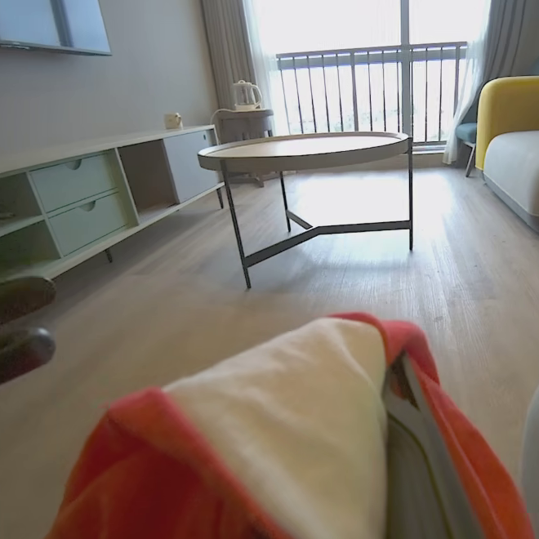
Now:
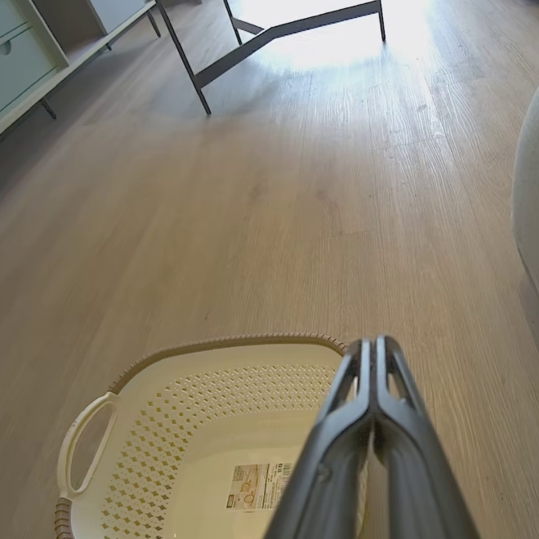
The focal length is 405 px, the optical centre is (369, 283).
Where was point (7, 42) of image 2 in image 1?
[93, 202]
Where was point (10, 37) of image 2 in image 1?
[96, 198]
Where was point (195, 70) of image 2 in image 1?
[245, 250]
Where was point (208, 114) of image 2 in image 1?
[248, 288]
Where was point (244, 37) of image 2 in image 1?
[293, 228]
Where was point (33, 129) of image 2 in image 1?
[87, 268]
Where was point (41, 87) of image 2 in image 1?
[108, 240]
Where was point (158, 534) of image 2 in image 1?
out of view
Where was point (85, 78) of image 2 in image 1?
[148, 233]
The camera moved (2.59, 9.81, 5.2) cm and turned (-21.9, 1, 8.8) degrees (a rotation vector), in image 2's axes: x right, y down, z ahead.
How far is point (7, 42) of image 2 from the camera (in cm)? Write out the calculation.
Match in image 1: (93, 202)
Lens distortion: too large to triangulate
Estimated depth ~ 127.6 cm
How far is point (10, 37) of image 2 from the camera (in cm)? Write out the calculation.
Match in image 1: (96, 198)
Lens distortion: too large to triangulate
Estimated depth ~ 128.2 cm
